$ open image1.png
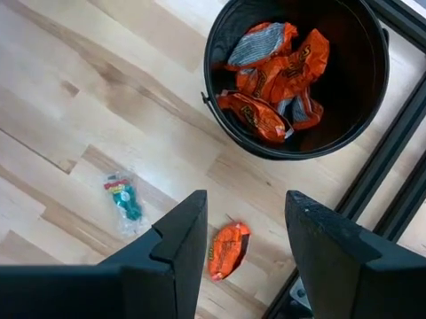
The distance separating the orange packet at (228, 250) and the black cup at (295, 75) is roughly 20.0 cm.
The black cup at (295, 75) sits 28.0 cm from the camera.
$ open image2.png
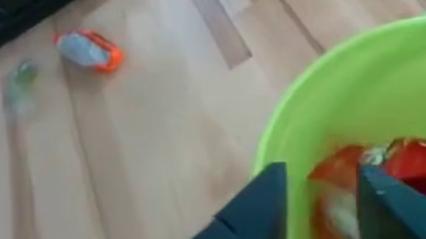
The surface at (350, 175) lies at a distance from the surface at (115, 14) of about 33.0 cm.
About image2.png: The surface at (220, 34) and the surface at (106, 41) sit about 10.7 cm from each other.
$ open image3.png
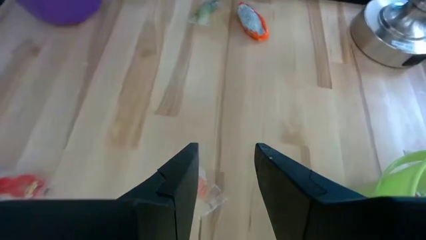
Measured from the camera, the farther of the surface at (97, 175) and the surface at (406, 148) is the surface at (406, 148).
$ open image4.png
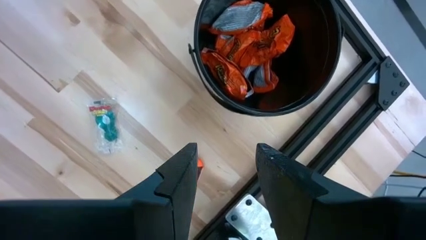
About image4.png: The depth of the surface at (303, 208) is 6.6 cm.
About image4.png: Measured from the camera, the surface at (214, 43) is 28.3 cm away.
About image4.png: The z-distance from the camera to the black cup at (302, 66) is 26.1 cm.
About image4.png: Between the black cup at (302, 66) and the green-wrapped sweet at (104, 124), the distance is 26.5 cm.
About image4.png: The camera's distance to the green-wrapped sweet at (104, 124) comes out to 28.7 cm.
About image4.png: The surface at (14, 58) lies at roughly 27.0 cm from the camera.
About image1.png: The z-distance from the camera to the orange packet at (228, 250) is 32.4 cm.
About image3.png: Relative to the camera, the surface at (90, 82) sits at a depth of 30.2 cm.
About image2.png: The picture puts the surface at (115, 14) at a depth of 45.1 cm.
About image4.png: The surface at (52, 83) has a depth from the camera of 27.9 cm.
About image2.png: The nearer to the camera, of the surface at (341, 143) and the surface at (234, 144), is the surface at (341, 143).
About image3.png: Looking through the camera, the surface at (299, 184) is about 6.7 cm away.
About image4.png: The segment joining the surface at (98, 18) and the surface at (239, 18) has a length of 18.3 cm.
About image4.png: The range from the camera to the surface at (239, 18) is 25.8 cm.
